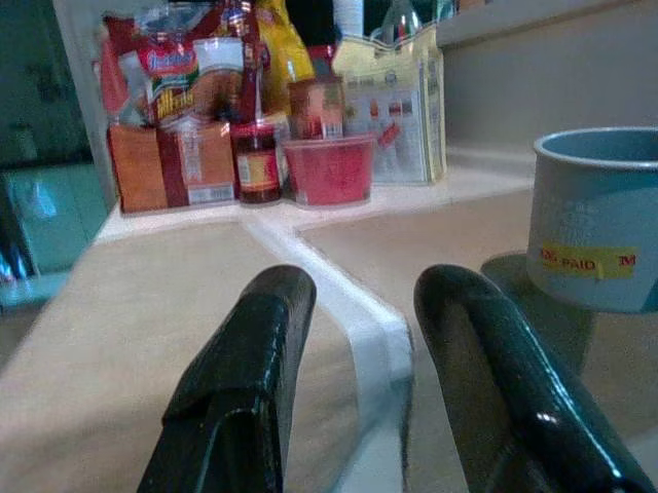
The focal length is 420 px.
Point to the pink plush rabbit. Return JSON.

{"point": null}

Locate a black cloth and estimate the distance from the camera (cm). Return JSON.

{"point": null, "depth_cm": null}

Tell me the distance from the camera to the mug. Use cm. Return JSON.

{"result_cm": 20.8}

